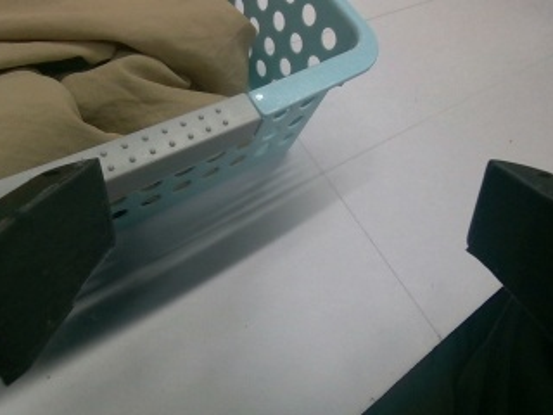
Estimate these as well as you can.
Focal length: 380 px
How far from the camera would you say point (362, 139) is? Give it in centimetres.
23.5 cm

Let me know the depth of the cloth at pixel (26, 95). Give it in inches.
4.3 in

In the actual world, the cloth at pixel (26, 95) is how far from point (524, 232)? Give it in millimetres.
136 mm

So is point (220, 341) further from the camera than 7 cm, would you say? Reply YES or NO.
YES

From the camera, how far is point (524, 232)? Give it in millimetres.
78 mm

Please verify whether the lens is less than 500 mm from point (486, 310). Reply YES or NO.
YES

